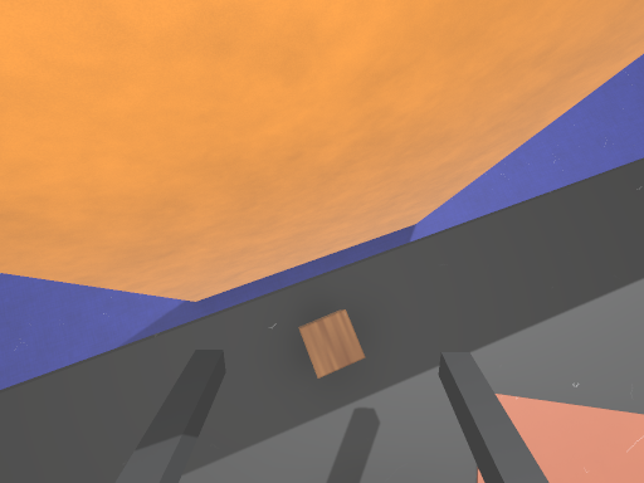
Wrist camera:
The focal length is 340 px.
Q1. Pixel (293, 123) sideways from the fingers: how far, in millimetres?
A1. 29 millimetres to the left

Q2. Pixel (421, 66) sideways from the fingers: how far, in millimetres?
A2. 64 millimetres to the right

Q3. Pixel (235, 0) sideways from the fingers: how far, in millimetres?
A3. 42 millimetres to the left

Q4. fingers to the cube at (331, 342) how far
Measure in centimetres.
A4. approximately 3.2 centimetres

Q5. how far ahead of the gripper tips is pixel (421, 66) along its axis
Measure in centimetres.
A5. approximately 14.4 centimetres

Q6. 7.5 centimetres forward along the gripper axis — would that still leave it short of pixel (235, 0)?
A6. no

